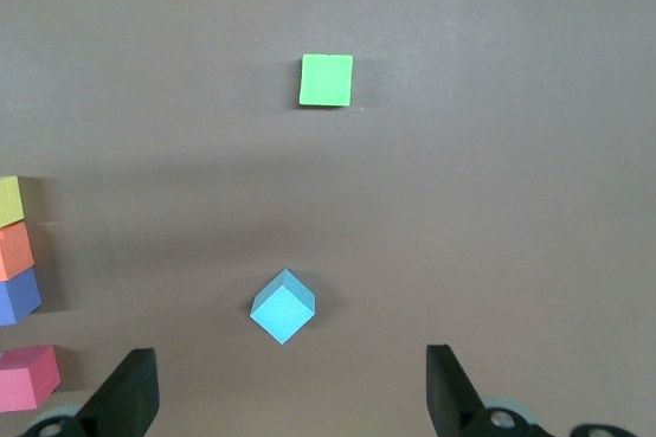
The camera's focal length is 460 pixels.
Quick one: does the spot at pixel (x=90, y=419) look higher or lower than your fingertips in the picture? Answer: The spot at pixel (x=90, y=419) is lower in the picture.
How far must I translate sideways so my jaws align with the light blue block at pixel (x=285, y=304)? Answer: It's 3.4 cm left.
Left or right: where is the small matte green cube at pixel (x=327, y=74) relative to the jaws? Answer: Should be right.
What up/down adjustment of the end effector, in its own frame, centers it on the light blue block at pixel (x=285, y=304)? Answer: For the arm to point straight at the light blue block at pixel (x=285, y=304), its up/down shift in the gripper's own frame is 14.2 cm down.
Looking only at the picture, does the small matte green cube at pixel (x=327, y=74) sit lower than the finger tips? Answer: No.
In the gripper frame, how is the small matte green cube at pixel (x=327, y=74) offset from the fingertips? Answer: Shift 1.9 cm right, 14.6 cm up and 39.1 cm forward.
